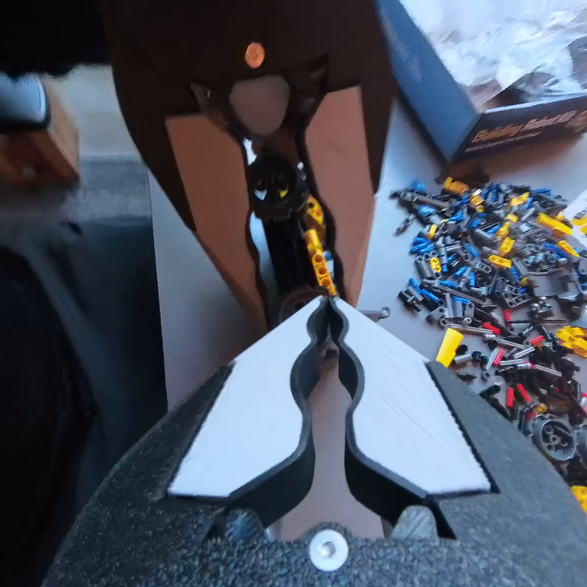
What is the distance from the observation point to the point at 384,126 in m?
0.14

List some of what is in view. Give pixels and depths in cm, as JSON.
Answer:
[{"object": "desk", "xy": [199, 303], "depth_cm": 26.9}]

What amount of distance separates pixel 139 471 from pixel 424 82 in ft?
1.34

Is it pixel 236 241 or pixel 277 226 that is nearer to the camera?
pixel 236 241

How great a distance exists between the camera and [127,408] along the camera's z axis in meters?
0.31

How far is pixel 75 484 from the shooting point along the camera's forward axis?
10.97 inches

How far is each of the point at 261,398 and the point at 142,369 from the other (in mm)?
286

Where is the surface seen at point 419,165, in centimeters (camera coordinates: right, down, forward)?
(13.3, -12.9, 35.4)

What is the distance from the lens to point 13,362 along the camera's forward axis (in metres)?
0.28

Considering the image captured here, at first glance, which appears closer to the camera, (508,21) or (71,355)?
(71,355)

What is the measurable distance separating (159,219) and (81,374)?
0.16 meters

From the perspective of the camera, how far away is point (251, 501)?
61 millimetres

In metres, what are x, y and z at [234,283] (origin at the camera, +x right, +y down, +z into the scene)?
(-0.026, -0.003, 0.164)

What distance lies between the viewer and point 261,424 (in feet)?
0.25

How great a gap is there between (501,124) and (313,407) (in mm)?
310

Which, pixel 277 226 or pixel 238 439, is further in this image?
pixel 277 226

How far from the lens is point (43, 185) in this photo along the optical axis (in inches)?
44.12

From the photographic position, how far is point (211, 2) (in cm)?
12.3
